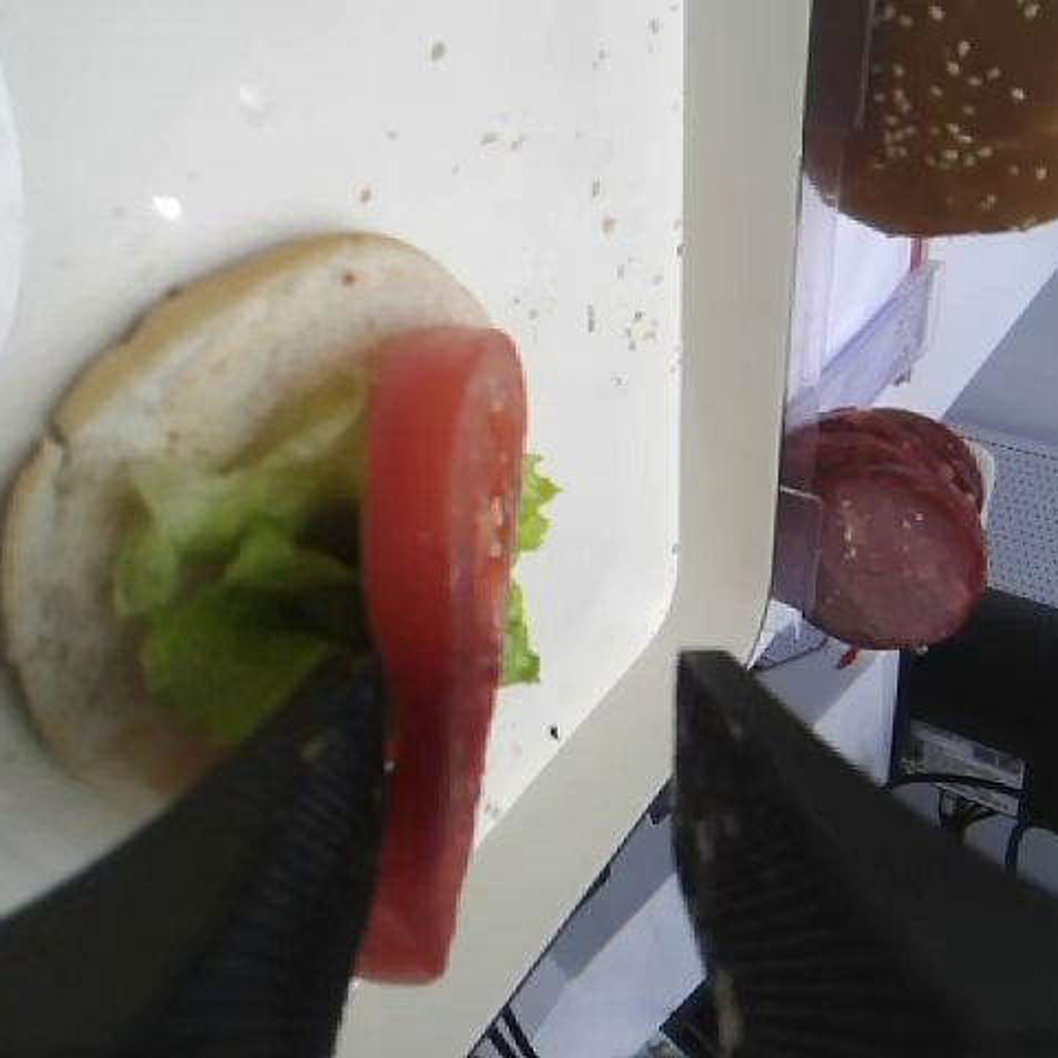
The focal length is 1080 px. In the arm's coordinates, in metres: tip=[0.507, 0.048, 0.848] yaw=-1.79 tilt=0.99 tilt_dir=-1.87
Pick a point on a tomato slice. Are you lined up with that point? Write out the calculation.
Tomato slice: pixel (444, 574)
Going straight down, the gripper lands at: (475, 702)
Offset right in the picture ≈ -0.004 m
Offset up in the picture ≈ 0.019 m
Picture right, in the arm's axes = (cos(yaw), sin(yaw)) = (cos(-1.79), sin(-1.79)) = (-0.217, -0.976)
Picture up, in the arm's axes = (-sin(yaw), cos(yaw)) = (0.976, -0.217)
Move = offset right · picture right + offset up · picture up = -0.004 · (-0.217, -0.976) + 0.019 · (0.976, -0.217) = (0.019, 0.000) m
New position = tip + move = (0.507, 0.048) + (0.019, 0.000) = (0.526, 0.048) m
Distance to move = √(0.019² + 0.000²) = 0.019 m
Lined up (within 0.02 m)? 0.019 < 0.02, so yes
